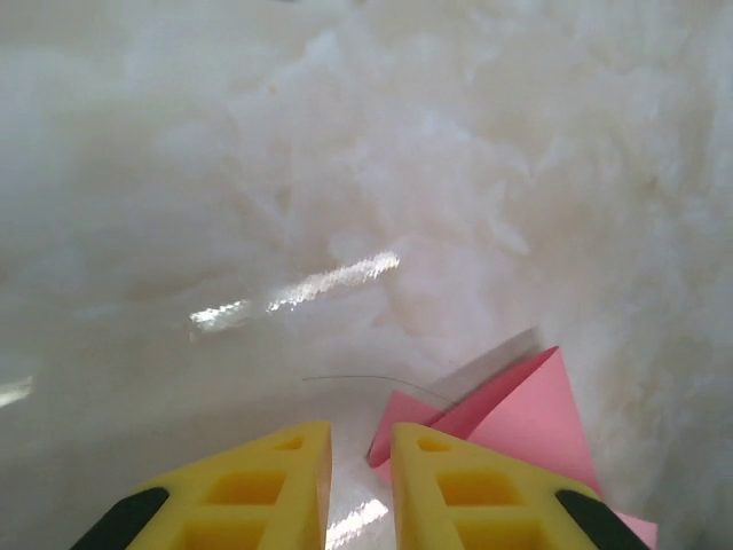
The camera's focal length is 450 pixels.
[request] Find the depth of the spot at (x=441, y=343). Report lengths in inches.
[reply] Somewhere near 5.1 inches.
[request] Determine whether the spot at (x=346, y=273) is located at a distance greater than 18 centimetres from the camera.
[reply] No.
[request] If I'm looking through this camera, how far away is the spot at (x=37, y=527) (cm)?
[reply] The depth is 8.4 centimetres.
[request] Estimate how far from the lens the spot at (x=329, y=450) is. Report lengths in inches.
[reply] 3.5 inches, roughly.
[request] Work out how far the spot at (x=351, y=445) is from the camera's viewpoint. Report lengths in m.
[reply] 0.115 metres, roughly.
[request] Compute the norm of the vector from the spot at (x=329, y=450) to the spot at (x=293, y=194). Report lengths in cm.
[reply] Somewhere around 6.0 centimetres.
